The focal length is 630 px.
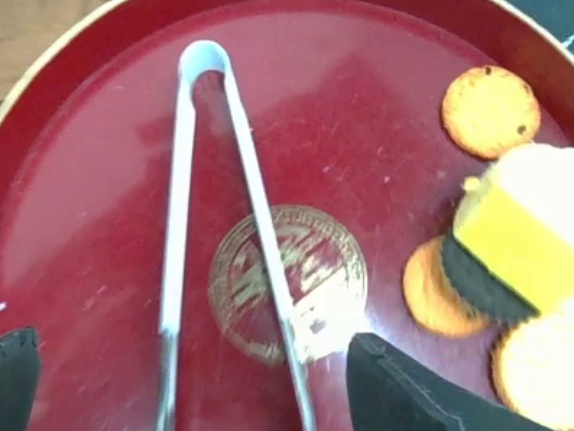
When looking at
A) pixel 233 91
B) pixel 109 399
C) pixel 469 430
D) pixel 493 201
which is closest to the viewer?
pixel 469 430

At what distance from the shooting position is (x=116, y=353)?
0.274 meters

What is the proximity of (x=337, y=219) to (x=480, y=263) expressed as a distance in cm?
6.4

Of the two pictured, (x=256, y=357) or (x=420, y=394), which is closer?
(x=420, y=394)

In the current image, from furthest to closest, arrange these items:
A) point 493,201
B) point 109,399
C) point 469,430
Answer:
point 109,399 → point 493,201 → point 469,430

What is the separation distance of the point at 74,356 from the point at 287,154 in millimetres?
135

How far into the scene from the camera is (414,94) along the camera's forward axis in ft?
0.992

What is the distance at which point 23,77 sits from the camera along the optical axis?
28.2cm

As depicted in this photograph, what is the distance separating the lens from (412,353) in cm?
27.3

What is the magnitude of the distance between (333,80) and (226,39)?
5.6 centimetres

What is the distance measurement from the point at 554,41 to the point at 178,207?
17.5 cm

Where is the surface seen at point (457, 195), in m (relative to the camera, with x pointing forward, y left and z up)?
(0.290, -0.075, 0.008)

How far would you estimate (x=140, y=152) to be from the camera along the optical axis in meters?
0.298

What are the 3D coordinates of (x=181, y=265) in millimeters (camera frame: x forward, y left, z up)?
(271, 47, -22)

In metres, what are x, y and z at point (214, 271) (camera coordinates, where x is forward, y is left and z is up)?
(0.283, 0.033, -0.026)

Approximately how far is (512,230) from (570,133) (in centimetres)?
7.5

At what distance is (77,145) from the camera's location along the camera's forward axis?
0.984ft

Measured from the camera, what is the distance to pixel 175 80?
0.307m

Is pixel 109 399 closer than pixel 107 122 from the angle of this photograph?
Yes

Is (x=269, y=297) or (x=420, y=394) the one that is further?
(x=269, y=297)

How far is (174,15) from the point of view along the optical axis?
12.19 inches

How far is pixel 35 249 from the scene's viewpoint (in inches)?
11.29

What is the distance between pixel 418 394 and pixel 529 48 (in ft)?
0.751
